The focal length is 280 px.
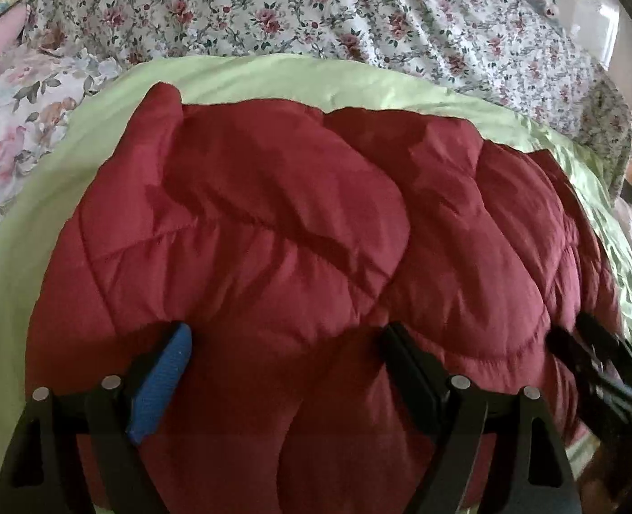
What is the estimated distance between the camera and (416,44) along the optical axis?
0.366m

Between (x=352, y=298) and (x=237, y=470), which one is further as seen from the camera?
(x=352, y=298)

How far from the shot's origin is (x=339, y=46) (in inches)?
14.86

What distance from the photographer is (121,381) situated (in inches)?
2.47

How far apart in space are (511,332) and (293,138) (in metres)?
0.164

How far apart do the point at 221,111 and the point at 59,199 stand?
24.4 centimetres

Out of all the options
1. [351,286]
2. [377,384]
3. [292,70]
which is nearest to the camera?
[377,384]

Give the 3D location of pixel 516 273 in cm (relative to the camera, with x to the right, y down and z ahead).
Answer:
(11.5, 1.0, 12.8)

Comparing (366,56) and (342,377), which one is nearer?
(342,377)

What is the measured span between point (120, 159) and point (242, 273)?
109mm

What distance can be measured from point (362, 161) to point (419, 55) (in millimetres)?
405

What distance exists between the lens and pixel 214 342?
0.332ft

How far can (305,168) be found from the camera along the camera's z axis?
0.148 m

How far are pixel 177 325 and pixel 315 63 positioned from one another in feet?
1.458

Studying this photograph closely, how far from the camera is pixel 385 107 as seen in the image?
14.84 inches

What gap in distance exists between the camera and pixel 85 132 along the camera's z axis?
27.0 centimetres

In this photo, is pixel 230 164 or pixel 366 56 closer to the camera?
pixel 230 164

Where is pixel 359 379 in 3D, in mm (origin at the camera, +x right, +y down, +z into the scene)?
(18, 48, 102)

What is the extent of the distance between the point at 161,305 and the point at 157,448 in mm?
63

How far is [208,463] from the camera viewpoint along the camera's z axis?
78 millimetres

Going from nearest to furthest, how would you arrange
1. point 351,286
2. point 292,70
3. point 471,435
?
point 471,435 < point 351,286 < point 292,70

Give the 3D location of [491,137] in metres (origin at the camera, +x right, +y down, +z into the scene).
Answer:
(0.310, -0.201, 0.381)

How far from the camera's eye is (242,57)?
14.23 inches
